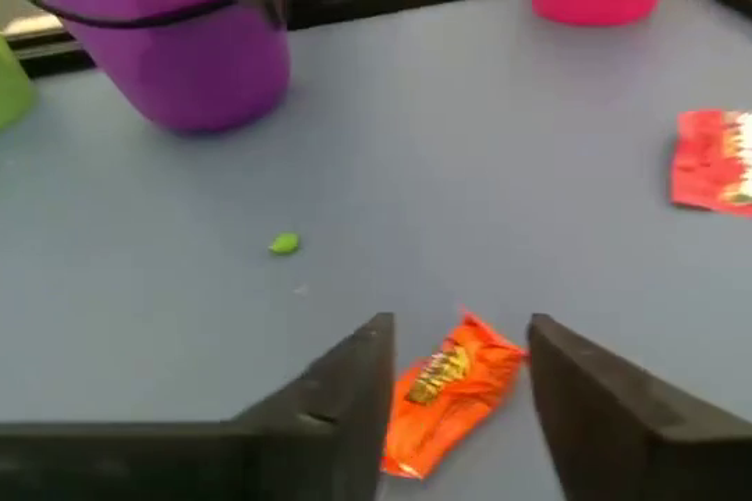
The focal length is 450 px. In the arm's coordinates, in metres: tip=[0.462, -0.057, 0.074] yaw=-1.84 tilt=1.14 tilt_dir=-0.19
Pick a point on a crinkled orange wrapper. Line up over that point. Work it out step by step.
Crinkled orange wrapper: pixel (453, 388)
Where the gripper would land: (483, 451)
Error right in the image ≈ -0.009 m
Error up in the image ≈ 0.017 m
Image right, in the arm's axes = (cos(yaw), sin(yaw)) = (cos(-1.84), sin(-1.84)) = (-0.266, -0.964)
Image up, in the arm's axes = (-sin(yaw), cos(yaw)) = (0.964, -0.266)
Move = error right · image right + error up · image up = -0.009 · (-0.266, -0.964) + 0.017 · (0.964, -0.266) = (0.019, 0.004) m
New position = tip + move = (0.462, -0.057) + (0.019, 0.004) = (0.481, -0.053) m
Length of the move = √(0.019² + 0.004²) = 0.019 m
Lined up before the move (within 0.02 m)? 0.019 < 0.02, so yes
